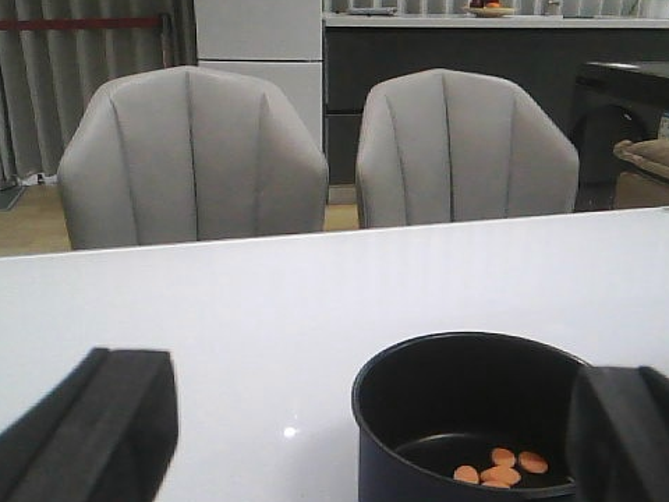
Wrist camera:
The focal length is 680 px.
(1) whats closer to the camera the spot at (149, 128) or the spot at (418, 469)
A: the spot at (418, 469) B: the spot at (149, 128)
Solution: A: the spot at (418, 469)
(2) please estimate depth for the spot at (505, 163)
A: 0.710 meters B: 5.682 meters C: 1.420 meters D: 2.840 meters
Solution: C: 1.420 meters
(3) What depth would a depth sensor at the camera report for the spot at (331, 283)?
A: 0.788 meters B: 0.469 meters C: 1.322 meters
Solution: A: 0.788 meters
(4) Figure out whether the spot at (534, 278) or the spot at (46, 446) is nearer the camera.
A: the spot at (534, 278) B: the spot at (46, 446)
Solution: B: the spot at (46, 446)
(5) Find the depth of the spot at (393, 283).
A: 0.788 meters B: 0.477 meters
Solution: A: 0.788 meters
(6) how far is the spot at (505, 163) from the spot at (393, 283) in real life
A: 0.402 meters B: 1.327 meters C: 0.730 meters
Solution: C: 0.730 meters
